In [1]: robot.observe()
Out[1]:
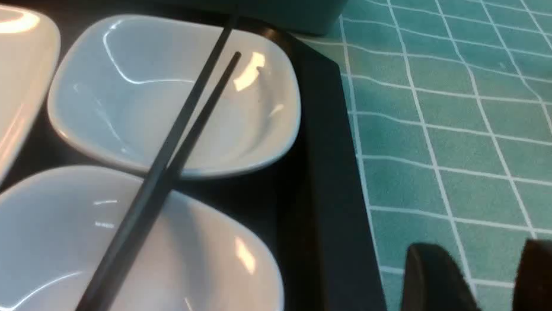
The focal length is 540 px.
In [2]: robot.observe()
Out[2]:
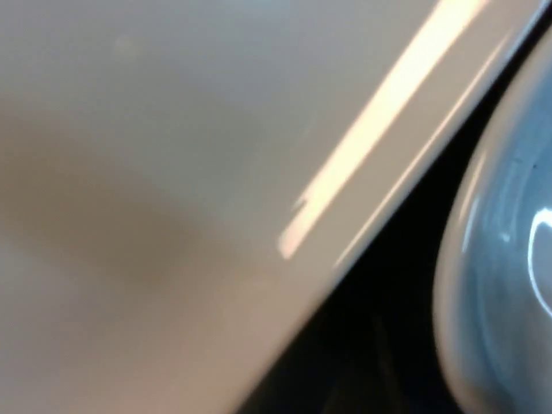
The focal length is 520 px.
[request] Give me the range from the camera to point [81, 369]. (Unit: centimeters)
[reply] 11.2 cm.
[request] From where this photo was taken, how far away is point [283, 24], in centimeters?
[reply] It's 10.5 cm away.
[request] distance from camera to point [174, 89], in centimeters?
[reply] Maybe 10.3 cm.
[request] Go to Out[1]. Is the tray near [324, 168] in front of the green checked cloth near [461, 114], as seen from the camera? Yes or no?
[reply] yes
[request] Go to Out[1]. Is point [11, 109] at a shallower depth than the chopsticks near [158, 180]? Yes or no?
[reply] no
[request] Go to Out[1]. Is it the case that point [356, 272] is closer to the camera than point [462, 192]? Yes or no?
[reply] yes
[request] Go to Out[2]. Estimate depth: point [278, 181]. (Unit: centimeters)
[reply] Approximately 11.1 cm.
